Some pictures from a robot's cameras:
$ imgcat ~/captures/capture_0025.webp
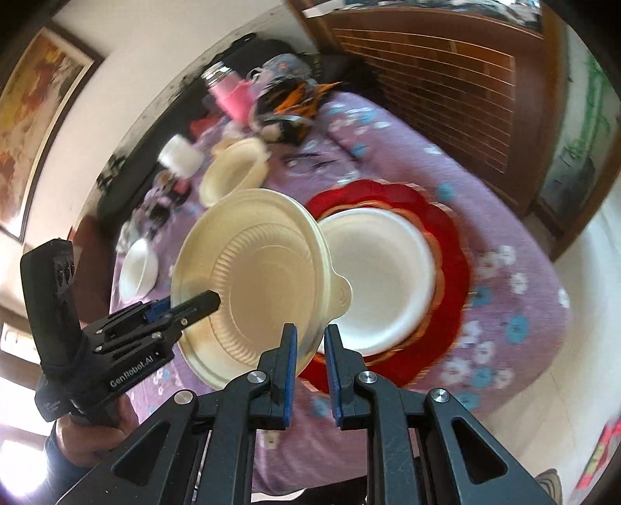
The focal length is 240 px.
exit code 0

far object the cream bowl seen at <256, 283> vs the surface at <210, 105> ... the surface at <210, 105>
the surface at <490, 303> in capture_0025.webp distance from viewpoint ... 16.6 centimetres
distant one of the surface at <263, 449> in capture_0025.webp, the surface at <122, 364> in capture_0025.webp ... the surface at <263, 449> in capture_0025.webp
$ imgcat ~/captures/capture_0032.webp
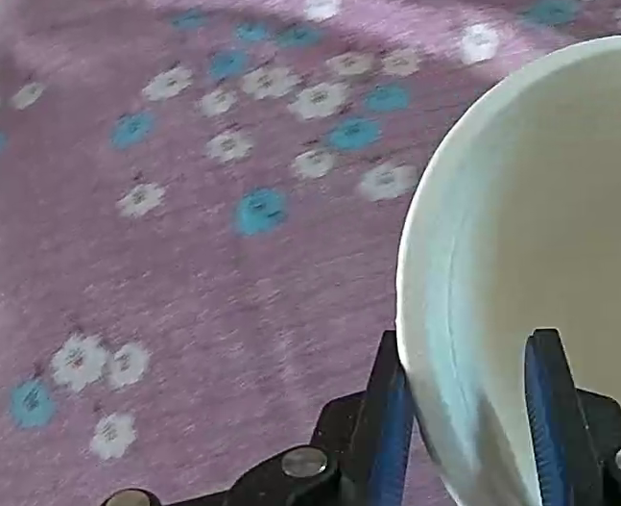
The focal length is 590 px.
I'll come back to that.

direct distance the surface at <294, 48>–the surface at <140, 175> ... 10.2 centimetres
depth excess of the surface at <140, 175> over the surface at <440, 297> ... 15.8 centimetres
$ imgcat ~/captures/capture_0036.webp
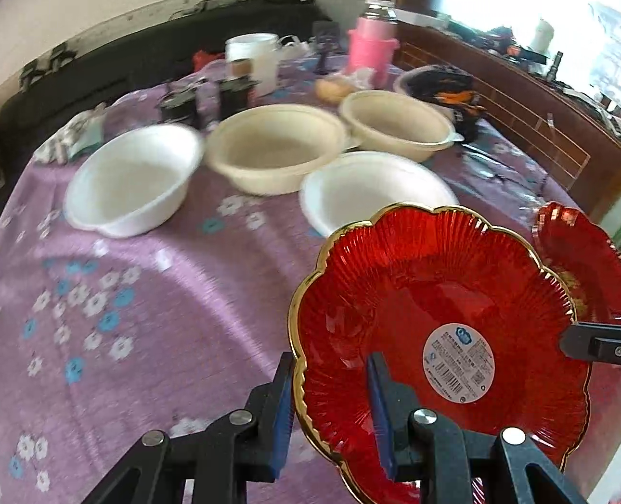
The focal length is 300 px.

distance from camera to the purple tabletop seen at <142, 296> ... 22.2 centimetres
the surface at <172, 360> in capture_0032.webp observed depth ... 22.9 centimetres
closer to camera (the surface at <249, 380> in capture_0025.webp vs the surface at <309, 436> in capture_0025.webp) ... the surface at <249, 380> in capture_0025.webp
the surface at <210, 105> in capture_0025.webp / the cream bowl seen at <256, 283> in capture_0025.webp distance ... 59.9 centimetres
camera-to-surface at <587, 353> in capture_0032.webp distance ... 14.2 centimetres
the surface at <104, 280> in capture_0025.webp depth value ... 129.1 centimetres
